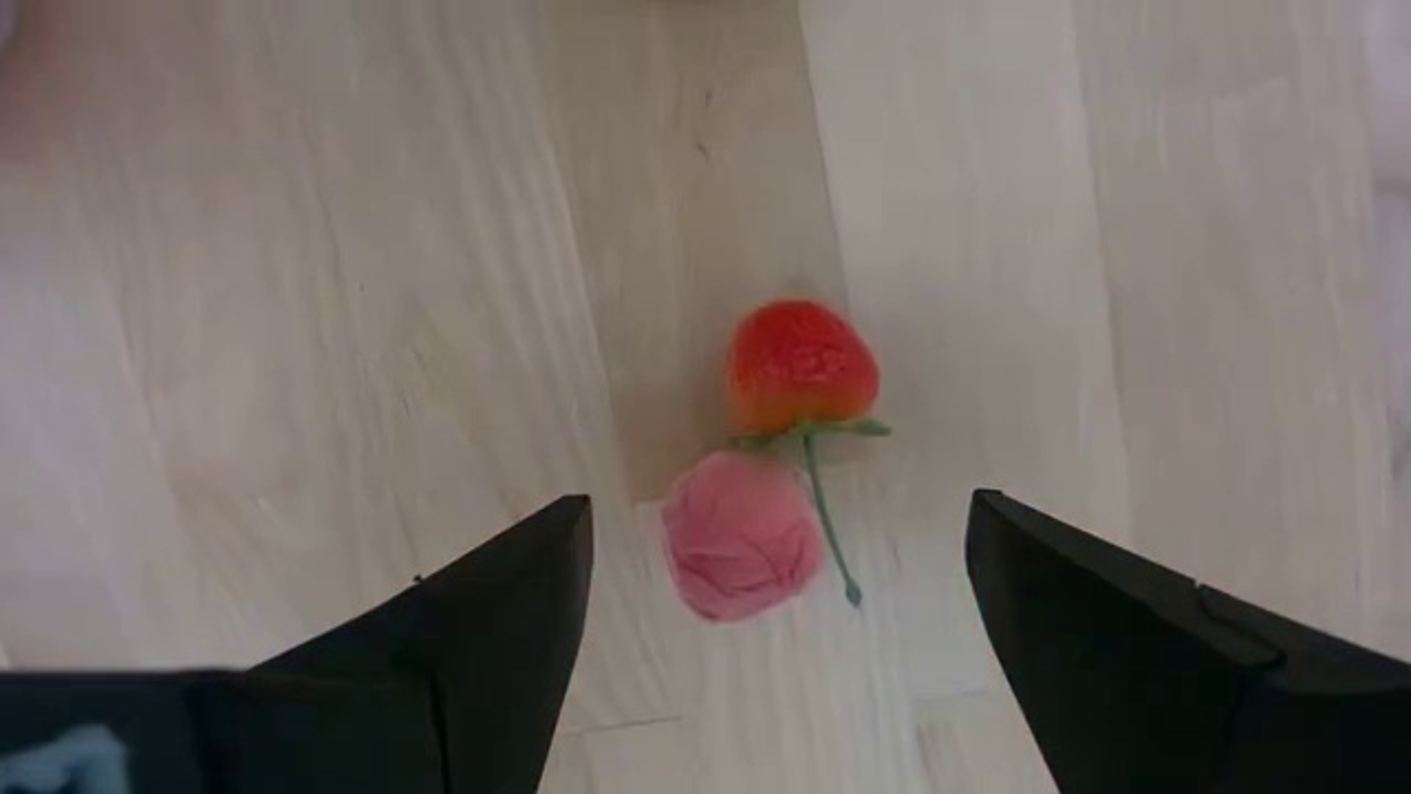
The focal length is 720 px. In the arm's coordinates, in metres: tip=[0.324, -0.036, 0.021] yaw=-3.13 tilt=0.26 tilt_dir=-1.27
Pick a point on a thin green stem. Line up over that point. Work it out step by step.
Thin green stem: pixel (810, 455)
Where the gripper would land: (776, 502)
Offset right in the image ≈ 0.007 m
Offset up in the image ≈ 0.006 m
Image right, in the arm's axes = (cos(yaw), sin(yaw)) = (cos(-3.13), sin(-3.13)) = (-1.000, -0.012)
Image up, in the arm's axes = (-sin(yaw), cos(yaw)) = (0.012, -1.000)
Move = offset right × image right + offset up × image up = 0.007 × (-1.000, -0.012) + 0.006 × (0.012, -1.000) = (-0.007, -0.006) m
New position = tip + move = (0.324, -0.036) + (-0.007, -0.006) = (0.317, -0.042) m
Length of the move = √((-0.007)² + (-0.006)²) = 0.009 m
Lined up already (within 0.02 m)? 0.009 < 0.02, so yes
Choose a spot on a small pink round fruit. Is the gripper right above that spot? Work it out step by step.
Small pink round fruit: pixel (737, 514)
Where the gripper would land: (776, 502)
Offset right in the image ≈ -0.006 m
Offset up in the image ≈ -0.002 m
Image right, in the arm's axes = (cos(yaw), sin(yaw)) = (cos(-3.13), sin(-3.13)) = (-1.000, -0.012)
Image up, in the arm's axes = (-sin(yaw), cos(yaw)) = (0.012, -1.000)
Move = offset right × image right + offset up × image up = -0.006 × (-1.000, -0.012) + (-0.002) × (0.012, -1.000) = (0.006, 0.002) m
New position = tip + move = (0.324, -0.036) + (0.006, 0.002) = (0.330, -0.034) m
Length of the move = √(0.006² + 0.002²) = 0.006 m
Lined up (within 0.02 m)? 0.006 < 0.02, so yes
